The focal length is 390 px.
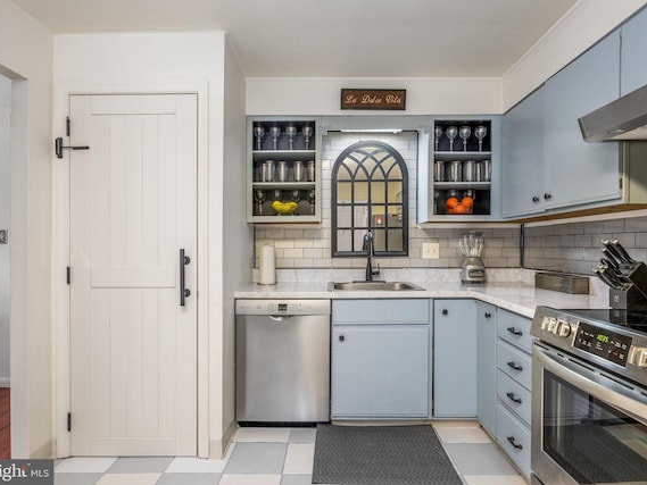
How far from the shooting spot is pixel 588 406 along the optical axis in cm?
132

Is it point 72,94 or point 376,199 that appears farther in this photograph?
point 376,199

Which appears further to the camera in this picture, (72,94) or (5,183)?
(5,183)

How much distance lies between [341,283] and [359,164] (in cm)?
95

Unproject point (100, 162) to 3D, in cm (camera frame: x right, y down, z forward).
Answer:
(-124, -44, 224)

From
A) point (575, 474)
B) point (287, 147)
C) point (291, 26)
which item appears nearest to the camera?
point (575, 474)

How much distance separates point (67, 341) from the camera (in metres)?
2.25

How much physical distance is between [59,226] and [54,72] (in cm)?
87

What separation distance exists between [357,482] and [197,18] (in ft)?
8.32

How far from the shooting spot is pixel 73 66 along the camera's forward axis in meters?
2.27

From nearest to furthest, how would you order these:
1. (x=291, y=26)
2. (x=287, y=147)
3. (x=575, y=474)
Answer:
(x=575, y=474), (x=291, y=26), (x=287, y=147)

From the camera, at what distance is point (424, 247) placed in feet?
10.1

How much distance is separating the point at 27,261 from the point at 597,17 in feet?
9.94

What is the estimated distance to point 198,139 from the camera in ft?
7.25

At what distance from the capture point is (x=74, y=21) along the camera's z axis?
2149mm

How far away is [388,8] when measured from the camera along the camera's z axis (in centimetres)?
200

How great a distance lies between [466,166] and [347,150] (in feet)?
2.98

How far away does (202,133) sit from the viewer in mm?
2204

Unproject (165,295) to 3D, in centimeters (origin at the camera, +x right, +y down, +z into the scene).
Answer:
(-88, 30, 223)

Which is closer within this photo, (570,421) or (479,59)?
(570,421)

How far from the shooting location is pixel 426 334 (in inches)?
97.2

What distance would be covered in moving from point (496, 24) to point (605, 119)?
3.41ft

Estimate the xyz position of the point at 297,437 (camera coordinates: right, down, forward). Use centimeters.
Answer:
(-16, 120, 240)
